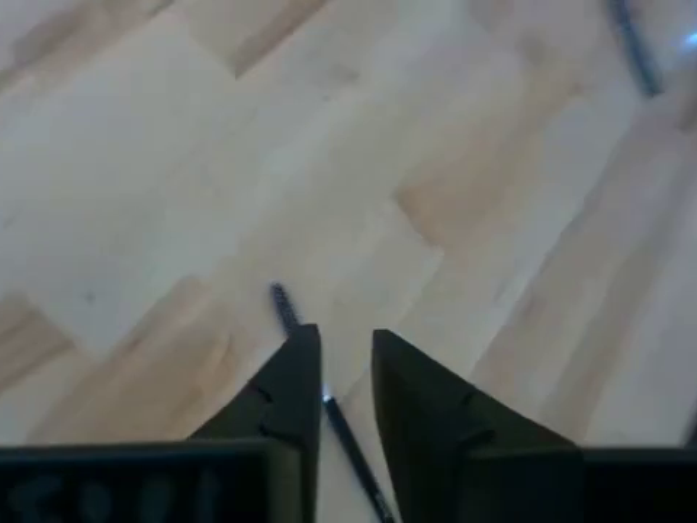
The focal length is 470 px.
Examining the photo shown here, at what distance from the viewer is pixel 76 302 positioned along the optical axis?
166 millimetres

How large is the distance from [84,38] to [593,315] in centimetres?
28.6

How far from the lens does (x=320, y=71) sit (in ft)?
0.738

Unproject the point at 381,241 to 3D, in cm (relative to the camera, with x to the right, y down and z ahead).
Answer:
(1.5, -0.9, 22.4)

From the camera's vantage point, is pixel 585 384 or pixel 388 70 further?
pixel 585 384

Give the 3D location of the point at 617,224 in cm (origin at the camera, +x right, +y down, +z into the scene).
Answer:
(16.0, -2.2, 29.3)

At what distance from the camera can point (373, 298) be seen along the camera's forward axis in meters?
0.217

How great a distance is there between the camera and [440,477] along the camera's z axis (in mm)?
67

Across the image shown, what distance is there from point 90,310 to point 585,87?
0.303 metres

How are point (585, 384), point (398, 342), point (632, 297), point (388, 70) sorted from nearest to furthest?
point (398, 342)
point (388, 70)
point (585, 384)
point (632, 297)

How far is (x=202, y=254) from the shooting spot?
0.617 ft

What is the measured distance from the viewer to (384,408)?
92 mm

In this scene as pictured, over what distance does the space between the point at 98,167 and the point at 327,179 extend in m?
0.097

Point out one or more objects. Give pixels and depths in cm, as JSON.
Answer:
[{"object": "stick", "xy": [343, 432], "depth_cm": 20.0}]

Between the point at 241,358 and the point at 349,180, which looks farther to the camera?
the point at 349,180

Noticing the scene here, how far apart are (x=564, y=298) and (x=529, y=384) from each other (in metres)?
0.053

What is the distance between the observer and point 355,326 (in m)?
0.211

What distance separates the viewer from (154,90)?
0.626 ft
